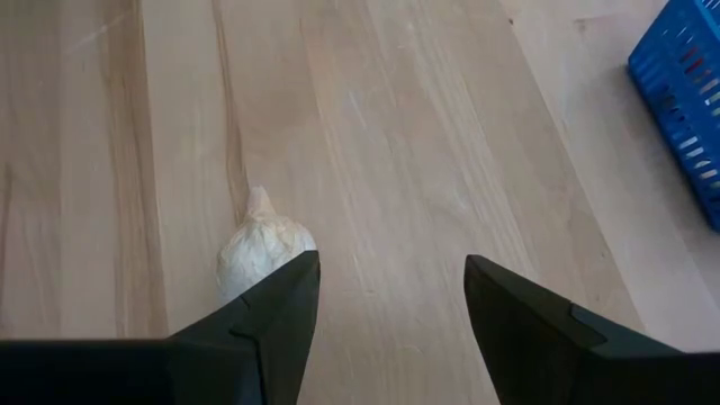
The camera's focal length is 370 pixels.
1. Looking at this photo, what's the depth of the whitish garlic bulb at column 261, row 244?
~145 mm
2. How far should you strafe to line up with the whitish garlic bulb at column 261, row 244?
left by 50 mm
